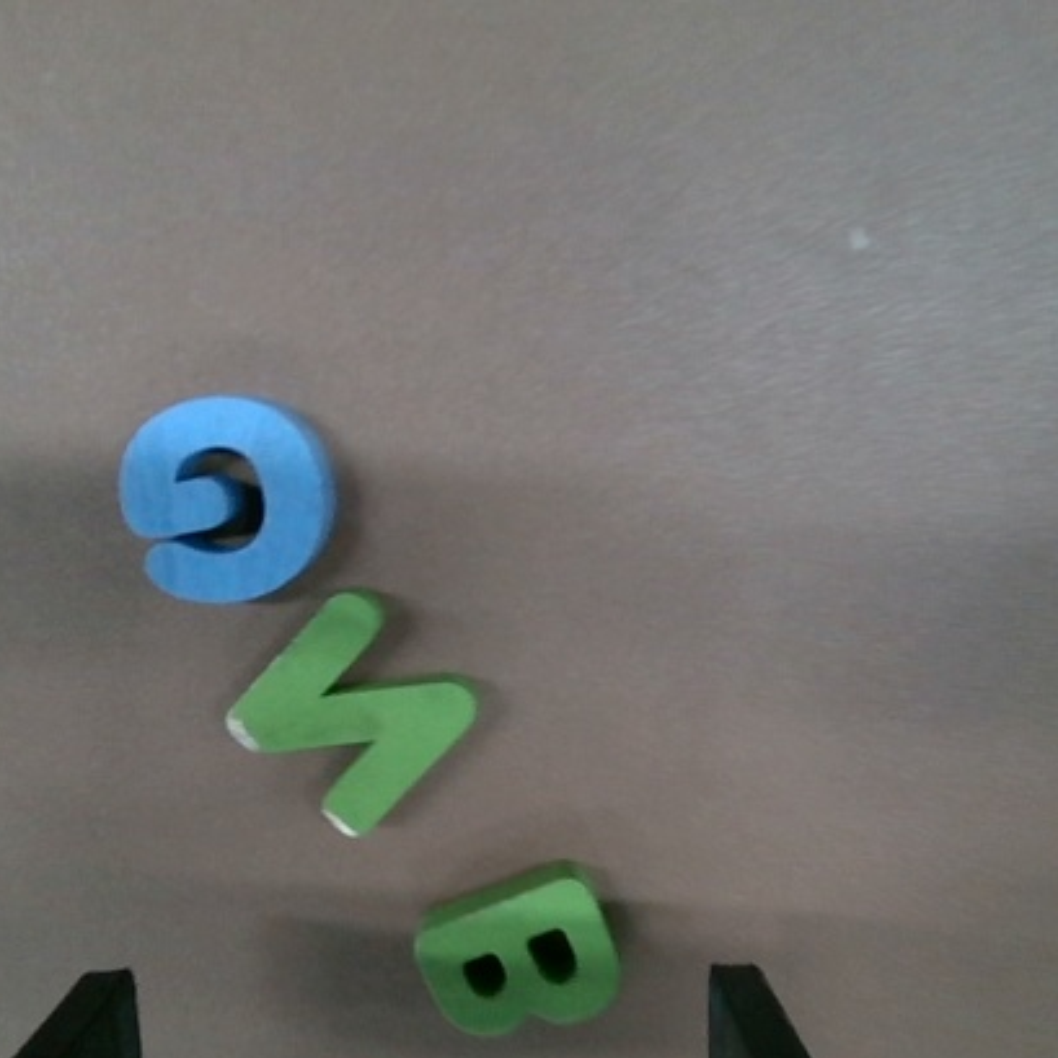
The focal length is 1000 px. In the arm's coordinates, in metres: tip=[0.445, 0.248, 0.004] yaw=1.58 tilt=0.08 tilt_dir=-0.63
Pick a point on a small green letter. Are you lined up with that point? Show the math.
Small green letter: at (516, 950)
Going straight down, the gripper lands at: (424, 984)
Error right in the picture ~ 0.015 m
Error up in the picture ~ 0.006 m
Picture right, in the arm's axes = (cos(yaw), sin(yaw)) = (cos(1.58), sin(1.58)) = (-0.009, 1.000)
Picture up, in the arm's axes = (-sin(yaw), cos(yaw)) = (-1.000, -0.009)
Move = error right * picture right + error up * picture up = 0.015 * (-0.009, 1.000) + 0.006 * (-1.000, -0.009) = (-0.006, 0.015) m
Goal = tip + move = (0.445, 0.248) + (-0.006, 0.015) = (0.439, 0.263) m
Length of the move = sqrt((-0.006)**2 + 0.015**2) = 0.016 m
Lined up (within 0.02 m)? 0.016 < 0.02, so yes
